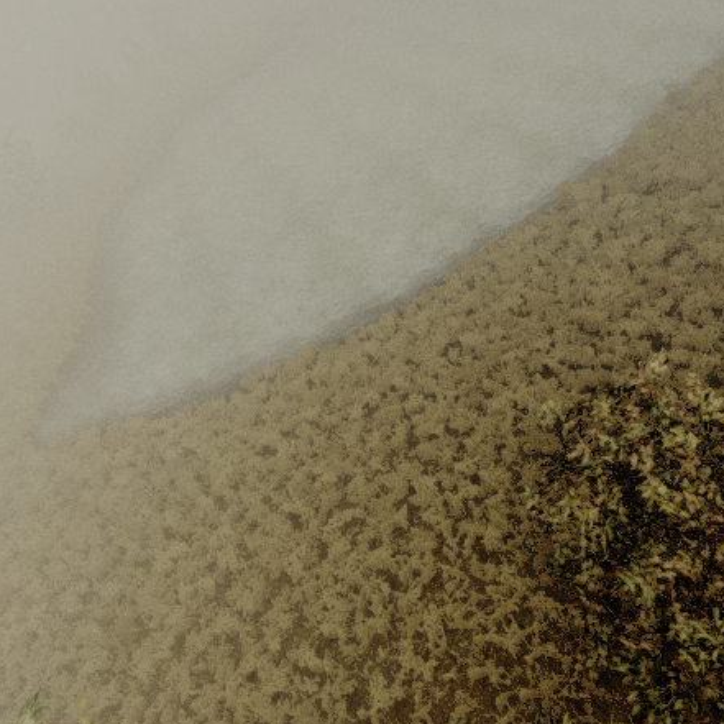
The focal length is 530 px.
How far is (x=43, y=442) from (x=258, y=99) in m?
32.2

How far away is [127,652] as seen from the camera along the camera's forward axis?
41.1ft

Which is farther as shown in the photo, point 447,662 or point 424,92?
point 424,92

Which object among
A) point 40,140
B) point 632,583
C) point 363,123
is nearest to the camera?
point 632,583

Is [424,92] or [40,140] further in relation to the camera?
[40,140]

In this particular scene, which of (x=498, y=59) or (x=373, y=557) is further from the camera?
(x=498, y=59)

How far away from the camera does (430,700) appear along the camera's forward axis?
9.75 meters

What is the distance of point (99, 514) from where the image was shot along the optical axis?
15.7 m

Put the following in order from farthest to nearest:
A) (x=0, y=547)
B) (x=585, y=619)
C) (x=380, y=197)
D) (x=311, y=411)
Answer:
(x=380, y=197) > (x=0, y=547) > (x=311, y=411) > (x=585, y=619)

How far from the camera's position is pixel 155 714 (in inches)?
447

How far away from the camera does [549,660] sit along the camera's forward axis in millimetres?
9653

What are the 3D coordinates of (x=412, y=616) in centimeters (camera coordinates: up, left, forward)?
(-503, -102, 1066)

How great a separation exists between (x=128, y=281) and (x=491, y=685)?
23.5 m

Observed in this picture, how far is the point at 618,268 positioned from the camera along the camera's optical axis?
1528 centimetres

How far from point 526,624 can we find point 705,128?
17.6 m

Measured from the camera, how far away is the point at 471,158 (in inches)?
924

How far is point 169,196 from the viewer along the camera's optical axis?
106 ft

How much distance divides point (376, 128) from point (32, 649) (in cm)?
2757

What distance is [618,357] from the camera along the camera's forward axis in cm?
1298

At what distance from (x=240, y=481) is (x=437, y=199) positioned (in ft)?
46.5

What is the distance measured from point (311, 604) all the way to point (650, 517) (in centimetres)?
767
